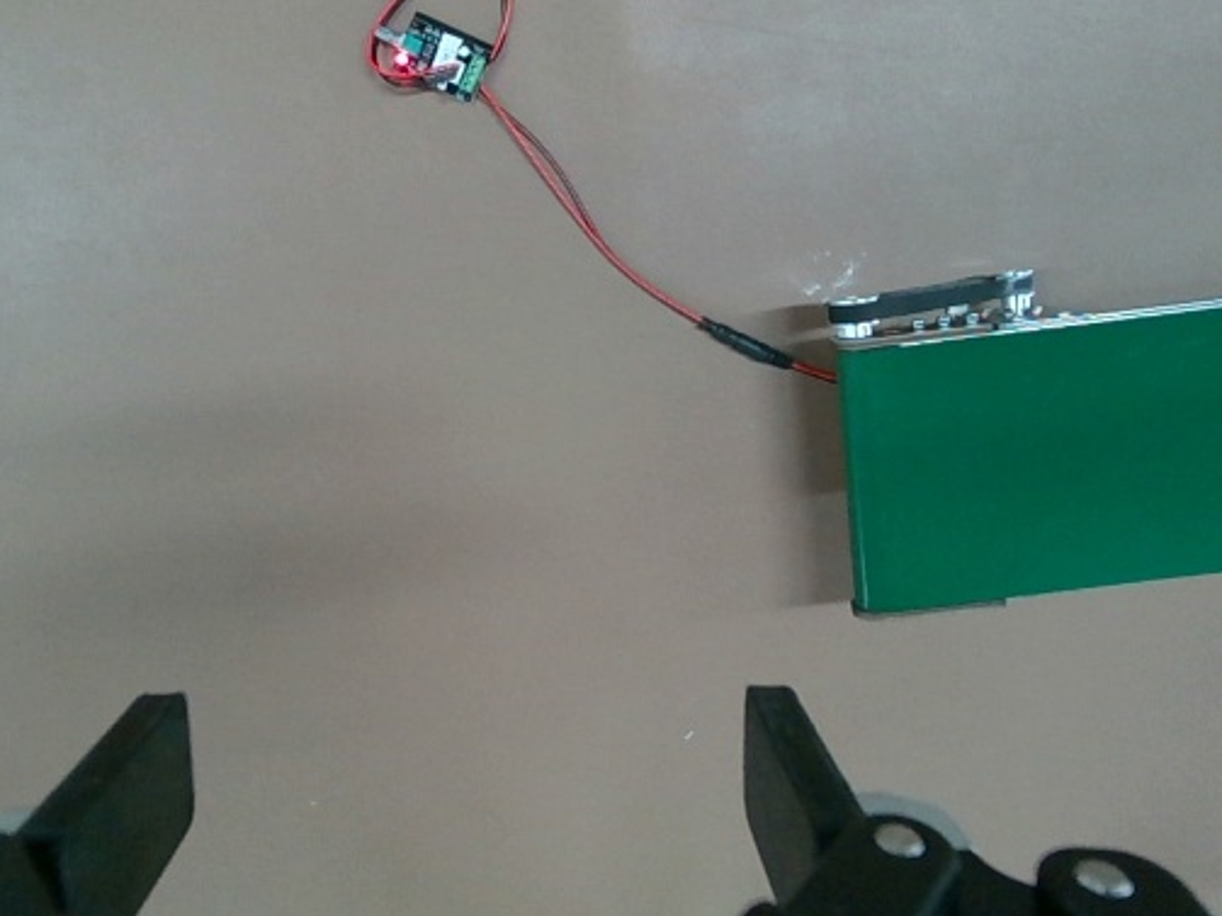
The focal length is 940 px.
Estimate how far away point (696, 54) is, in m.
0.542
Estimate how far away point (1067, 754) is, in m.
0.604
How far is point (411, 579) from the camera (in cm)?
59.2
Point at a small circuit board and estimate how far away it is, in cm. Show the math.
Position in the image: (445, 54)
Edges: (402, 39), (482, 75)
Apparent size = sqrt((482 - 402)**2 + (75 - 39)**2) = 88 px
Actual size ~ 5.0 cm
Depth = focal length * actual size / apparent size = 940 * 5.0 / 88 = 53.4 cm
